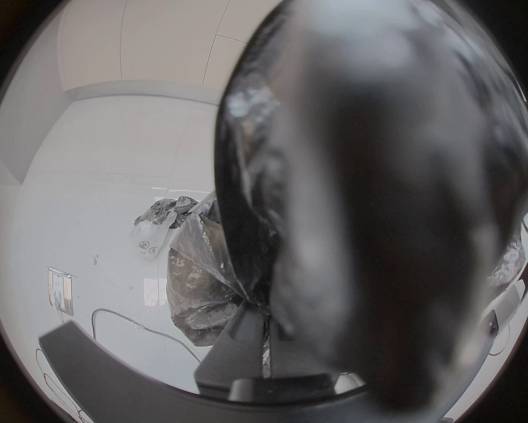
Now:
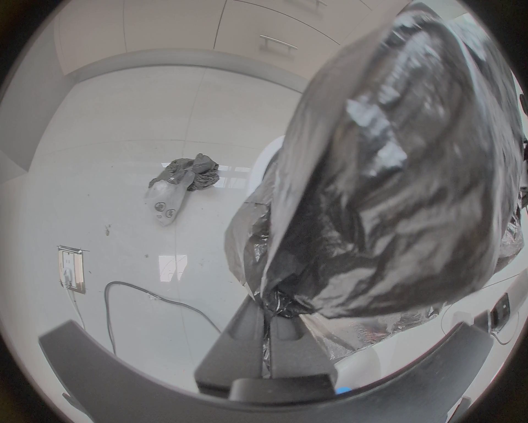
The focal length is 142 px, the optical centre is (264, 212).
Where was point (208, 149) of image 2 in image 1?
[191, 187]
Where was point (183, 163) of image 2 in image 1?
[165, 204]
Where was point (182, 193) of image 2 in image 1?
[164, 231]
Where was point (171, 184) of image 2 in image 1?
[154, 224]
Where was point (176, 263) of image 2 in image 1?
[158, 292]
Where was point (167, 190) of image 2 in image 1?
[150, 230]
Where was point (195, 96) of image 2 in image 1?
[182, 132]
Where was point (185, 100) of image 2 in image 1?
[173, 136]
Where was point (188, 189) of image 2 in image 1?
[170, 227]
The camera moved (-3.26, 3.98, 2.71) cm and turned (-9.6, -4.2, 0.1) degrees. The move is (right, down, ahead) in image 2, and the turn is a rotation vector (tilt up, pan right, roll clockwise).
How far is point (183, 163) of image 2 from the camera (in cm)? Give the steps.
Match in image 1: (165, 204)
Lens distortion: too large to triangulate
Depth by eye ≈ 27.2 cm
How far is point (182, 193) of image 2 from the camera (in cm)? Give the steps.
Match in image 1: (164, 231)
Lens distortion: too large to triangulate
Depth by eye ≈ 29.4 cm
